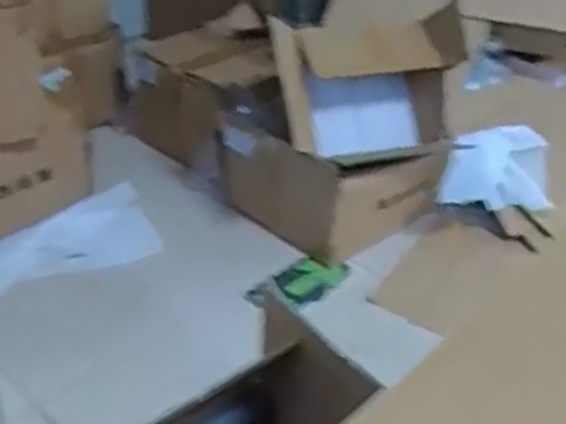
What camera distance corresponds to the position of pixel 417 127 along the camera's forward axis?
197.7 centimetres

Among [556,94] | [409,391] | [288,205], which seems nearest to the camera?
[409,391]

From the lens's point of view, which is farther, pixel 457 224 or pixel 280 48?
pixel 457 224

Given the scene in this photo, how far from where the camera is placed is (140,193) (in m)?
2.063

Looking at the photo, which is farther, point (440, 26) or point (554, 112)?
point (554, 112)

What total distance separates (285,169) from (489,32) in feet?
2.571

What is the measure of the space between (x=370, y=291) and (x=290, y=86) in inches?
21.41

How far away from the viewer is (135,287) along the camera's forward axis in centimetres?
179.9

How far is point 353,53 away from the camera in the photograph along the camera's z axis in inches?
69.55

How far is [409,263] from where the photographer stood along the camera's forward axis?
1.930m

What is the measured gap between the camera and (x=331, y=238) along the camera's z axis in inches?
75.40

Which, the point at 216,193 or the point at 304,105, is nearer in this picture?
the point at 304,105

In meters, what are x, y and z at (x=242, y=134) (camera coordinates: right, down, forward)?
(-0.102, -0.193, 1.941)

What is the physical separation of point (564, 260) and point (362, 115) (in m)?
1.327

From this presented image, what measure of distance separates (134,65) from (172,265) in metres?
0.804

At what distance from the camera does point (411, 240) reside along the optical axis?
77.48 inches

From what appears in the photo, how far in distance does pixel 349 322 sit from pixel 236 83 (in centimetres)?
76.9

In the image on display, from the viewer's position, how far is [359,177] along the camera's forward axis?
5.896 feet

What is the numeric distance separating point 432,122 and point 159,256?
77.3 cm

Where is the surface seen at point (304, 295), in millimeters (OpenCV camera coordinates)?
(50, 197, 1827)

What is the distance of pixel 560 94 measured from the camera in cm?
214.1

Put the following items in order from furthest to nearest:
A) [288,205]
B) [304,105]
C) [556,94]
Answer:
[556,94] → [288,205] → [304,105]

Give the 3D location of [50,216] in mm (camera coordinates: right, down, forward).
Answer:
(-591, 12, 1996)
